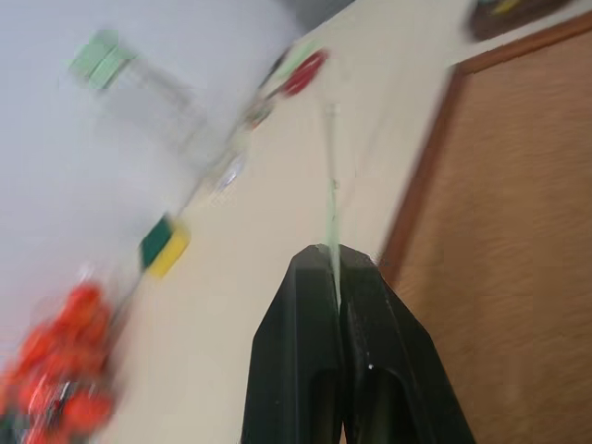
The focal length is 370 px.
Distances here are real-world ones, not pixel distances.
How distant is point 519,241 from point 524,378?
70 millimetres

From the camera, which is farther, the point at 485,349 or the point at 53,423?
the point at 53,423

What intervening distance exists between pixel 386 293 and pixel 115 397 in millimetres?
426

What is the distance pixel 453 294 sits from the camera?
7.55 inches

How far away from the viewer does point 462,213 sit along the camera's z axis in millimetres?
221

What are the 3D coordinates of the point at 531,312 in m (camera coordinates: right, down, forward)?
(0.106, 0.039, 0.160)

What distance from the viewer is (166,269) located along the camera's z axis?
20.78 inches

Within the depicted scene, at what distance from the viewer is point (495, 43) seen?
0.30 m

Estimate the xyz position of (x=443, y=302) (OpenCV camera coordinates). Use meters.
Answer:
(0.079, 0.041, 0.193)

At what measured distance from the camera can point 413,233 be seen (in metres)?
0.24

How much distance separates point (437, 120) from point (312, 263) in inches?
10.10

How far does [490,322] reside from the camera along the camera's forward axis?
16.9 centimetres

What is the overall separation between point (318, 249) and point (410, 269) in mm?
154

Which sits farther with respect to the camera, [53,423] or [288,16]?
[288,16]

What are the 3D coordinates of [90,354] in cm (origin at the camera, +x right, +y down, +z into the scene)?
(-25.7, 16.3, 45.0)

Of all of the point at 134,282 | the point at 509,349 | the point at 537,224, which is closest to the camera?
the point at 509,349

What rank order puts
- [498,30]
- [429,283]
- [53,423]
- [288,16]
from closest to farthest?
[429,283] → [498,30] → [53,423] → [288,16]

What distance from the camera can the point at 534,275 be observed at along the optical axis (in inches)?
6.67

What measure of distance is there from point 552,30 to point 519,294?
211mm

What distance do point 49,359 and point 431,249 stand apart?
1.434 feet

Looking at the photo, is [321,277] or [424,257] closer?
[321,277]

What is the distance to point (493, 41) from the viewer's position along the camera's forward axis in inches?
11.94

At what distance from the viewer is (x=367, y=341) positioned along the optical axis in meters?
0.06
